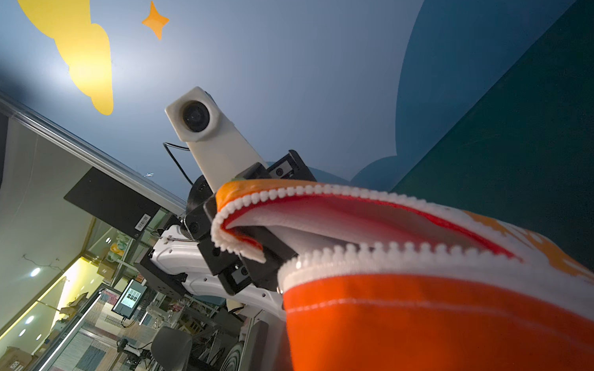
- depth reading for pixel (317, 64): 22.3 inches
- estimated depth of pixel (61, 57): 24.4 inches
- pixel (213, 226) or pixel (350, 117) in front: Pixel (213, 226)
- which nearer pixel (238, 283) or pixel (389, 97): Pixel (238, 283)
